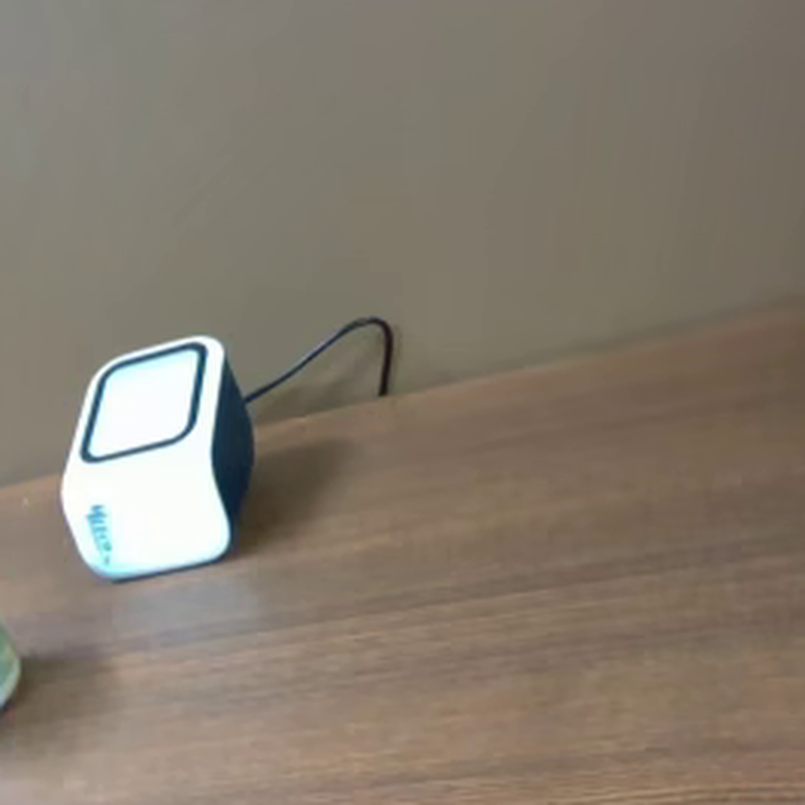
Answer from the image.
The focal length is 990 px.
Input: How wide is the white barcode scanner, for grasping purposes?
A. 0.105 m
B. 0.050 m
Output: A. 0.105 m
